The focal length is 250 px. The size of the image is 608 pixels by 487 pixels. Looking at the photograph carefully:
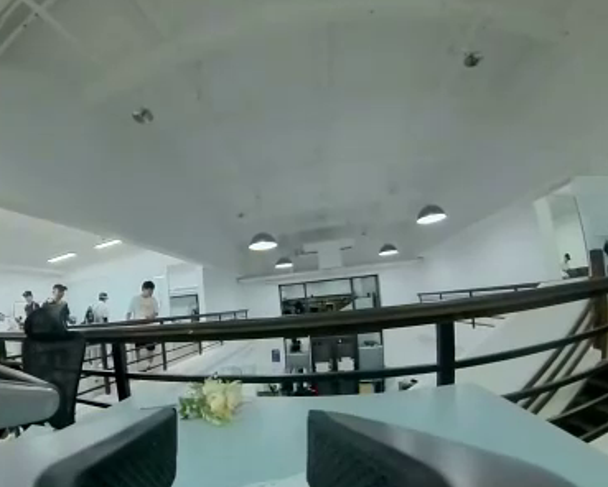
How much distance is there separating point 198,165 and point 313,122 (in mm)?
1775

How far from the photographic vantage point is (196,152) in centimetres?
331.6

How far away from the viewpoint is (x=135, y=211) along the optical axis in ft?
10.305

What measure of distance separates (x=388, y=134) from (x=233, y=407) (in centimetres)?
414.8

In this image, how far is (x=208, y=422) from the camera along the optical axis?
0.511 m

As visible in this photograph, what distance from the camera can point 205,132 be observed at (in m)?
3.066

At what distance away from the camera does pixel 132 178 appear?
9.535 feet

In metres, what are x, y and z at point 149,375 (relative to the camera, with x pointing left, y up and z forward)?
(0.667, -0.575, 0.847)

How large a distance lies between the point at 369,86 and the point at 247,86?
4.798 ft

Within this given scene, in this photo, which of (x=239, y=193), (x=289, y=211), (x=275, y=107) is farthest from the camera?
(x=289, y=211)

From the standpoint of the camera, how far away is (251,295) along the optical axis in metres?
6.614

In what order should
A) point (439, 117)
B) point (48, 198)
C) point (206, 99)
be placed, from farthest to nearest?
point (439, 117) > point (206, 99) > point (48, 198)

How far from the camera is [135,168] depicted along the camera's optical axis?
114.15 inches

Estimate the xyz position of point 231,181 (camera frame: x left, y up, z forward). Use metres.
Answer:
(1.199, 1.089, 4.172)

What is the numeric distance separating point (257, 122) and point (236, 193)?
160.7 cm

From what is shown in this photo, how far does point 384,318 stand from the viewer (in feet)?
2.746

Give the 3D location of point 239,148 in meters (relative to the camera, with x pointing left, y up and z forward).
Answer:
(0.881, 1.406, 3.539)

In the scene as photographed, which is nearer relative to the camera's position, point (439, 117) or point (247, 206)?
point (439, 117)

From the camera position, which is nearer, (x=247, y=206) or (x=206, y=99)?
(x=206, y=99)

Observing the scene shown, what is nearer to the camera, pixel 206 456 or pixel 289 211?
pixel 206 456

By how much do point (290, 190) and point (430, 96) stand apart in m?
2.751

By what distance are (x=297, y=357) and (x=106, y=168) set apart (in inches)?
266.57

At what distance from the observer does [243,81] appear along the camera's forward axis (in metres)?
2.590
